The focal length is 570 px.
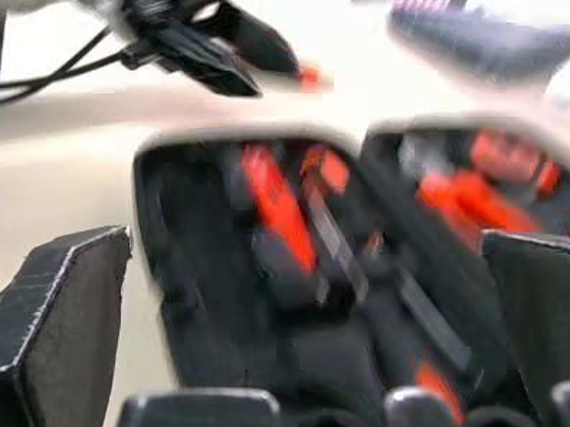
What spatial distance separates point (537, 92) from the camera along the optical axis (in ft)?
1.916

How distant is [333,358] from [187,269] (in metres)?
0.081

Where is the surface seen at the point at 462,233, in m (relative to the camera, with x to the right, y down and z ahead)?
(0.098, 0.011, 0.315)

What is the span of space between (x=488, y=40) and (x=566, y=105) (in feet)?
0.380

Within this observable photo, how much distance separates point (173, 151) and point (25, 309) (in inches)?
11.53

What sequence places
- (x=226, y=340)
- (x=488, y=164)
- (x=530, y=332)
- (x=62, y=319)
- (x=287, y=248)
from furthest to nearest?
(x=488, y=164) > (x=287, y=248) > (x=226, y=340) > (x=530, y=332) > (x=62, y=319)

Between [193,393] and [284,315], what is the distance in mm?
216

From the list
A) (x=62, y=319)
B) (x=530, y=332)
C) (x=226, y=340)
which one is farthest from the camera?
(x=226, y=340)

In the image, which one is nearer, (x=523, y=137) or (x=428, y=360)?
(x=428, y=360)

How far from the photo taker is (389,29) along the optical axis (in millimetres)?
699

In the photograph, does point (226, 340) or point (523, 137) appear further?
point (523, 137)

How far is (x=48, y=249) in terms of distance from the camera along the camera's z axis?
0.078 meters

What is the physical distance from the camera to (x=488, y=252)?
0.102 m

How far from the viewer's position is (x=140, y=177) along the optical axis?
311 mm

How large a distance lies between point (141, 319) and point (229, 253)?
60 mm

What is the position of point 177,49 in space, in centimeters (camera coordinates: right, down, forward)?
(-6.2, -9.4, 32.7)

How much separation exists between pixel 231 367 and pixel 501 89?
0.473 m

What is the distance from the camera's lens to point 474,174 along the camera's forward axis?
0.375m

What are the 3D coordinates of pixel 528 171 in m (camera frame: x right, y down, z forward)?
(0.164, -0.028, 0.386)

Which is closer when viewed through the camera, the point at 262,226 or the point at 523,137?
the point at 262,226

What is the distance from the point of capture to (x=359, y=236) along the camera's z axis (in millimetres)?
310

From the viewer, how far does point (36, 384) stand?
5.9 centimetres

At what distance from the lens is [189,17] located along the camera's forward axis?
13.25 inches
